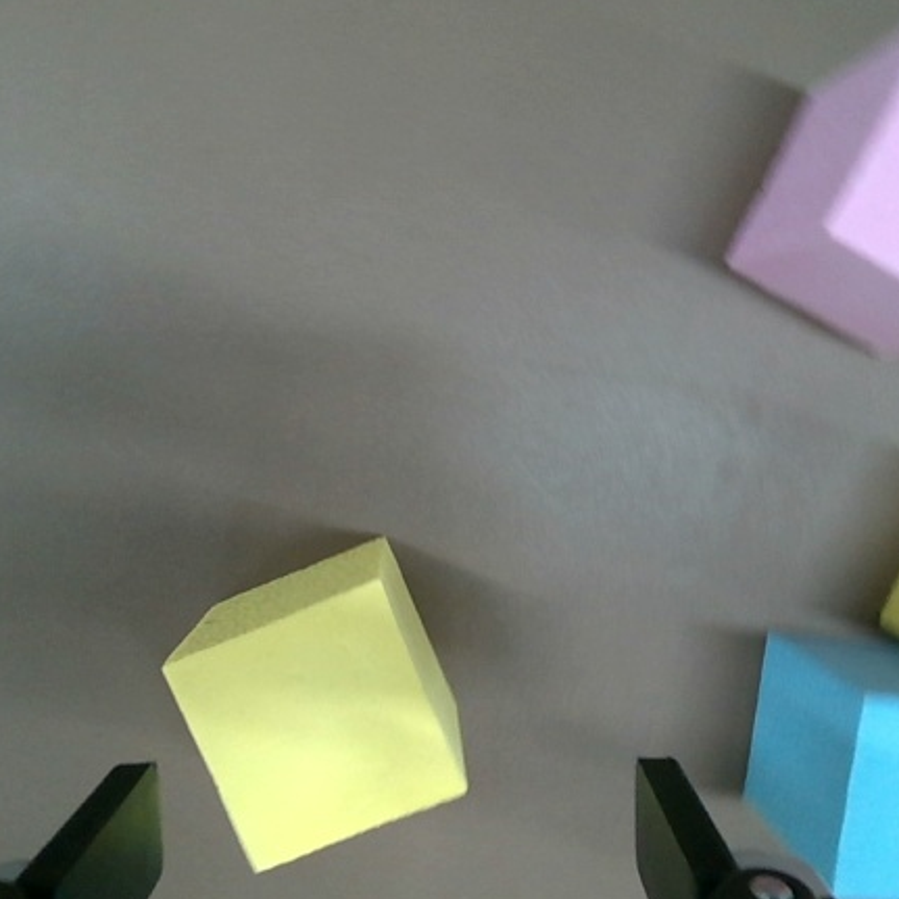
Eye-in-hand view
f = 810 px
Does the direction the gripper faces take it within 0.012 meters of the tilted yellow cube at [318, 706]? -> no
